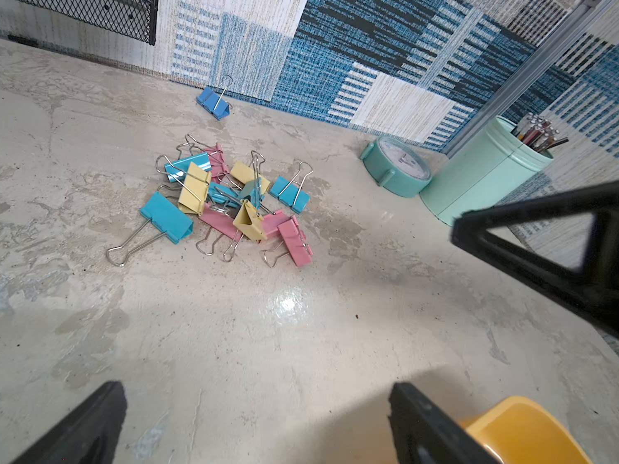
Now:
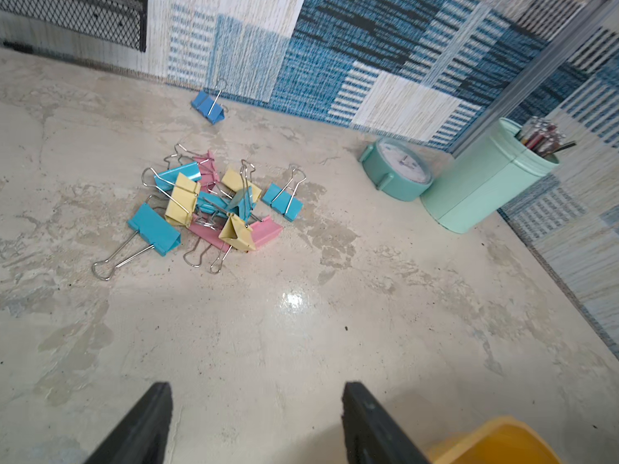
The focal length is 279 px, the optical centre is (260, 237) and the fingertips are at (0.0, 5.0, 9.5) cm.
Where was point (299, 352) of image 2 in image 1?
[313, 339]
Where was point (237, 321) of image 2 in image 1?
[251, 308]
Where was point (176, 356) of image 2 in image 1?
[193, 341]
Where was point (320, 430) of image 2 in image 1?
[337, 414]
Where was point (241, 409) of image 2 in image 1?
[259, 393]
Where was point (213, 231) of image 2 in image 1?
[227, 218]
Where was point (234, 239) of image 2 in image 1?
[248, 225]
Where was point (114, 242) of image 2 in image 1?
[126, 229]
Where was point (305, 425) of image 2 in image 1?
[322, 409]
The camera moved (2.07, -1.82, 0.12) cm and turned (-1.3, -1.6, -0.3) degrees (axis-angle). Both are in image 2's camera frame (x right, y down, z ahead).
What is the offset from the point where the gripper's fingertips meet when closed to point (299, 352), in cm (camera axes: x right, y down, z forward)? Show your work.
In image 1: (313, 339)
Lens distortion: small
Without the rotation = (313, 339) rotated by (1.3, 1.6, 0.3) degrees = (320, 333)
Shift in x = 320 - 299 = 21 px
Pixels from centre = 320 - 260 = 60 px
Depth = (focal length * move right - pixels from centre * move ahead) / shift = (279 * 2.07 - 60 * 0.12) / 21 = (577.53 - 7.2) / 21 = 570.33 / 21 = 27.2 cm
Right of the camera: about 3.8 cm
Down from the camera: about 10.5 cm
Offset = (right, down, depth) - fingertips = (3.8, 10.5, 27.2) - (0.0, 5.0, 9.5) = (3.8, 5.5, 17.7) cm
If I closed now, would that point be between the fingertips? no
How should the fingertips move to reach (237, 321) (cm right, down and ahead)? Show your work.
In image 1: (251, 308)
Lens distortion: small
Without the rotation = (251, 308) rotated by (1.3, 1.6, 0.3) degrees = (258, 301)
Shift in x = 258 - 237 = 21 px
Pixels from centre = 258 - 260 = -2 px
Depth = (focal length * move right - pixels from centre * move ahead) / shift = (279 * 2.07 - (-2) * 0.12) / 21 = (577.53 - (-0.24)) / 21 = 577.77 / 21 = 27.5 cm
Right of the camera: about -2.2 cm
Down from the camera: about 7.8 cm
Offset = (right, down, depth) - fingertips = (-2.2, 7.8, 27.5) - (0.0, 5.0, 9.5) = (-2.2, 2.8, 18.0) cm
If I closed now, would that point be between the fingertips? no
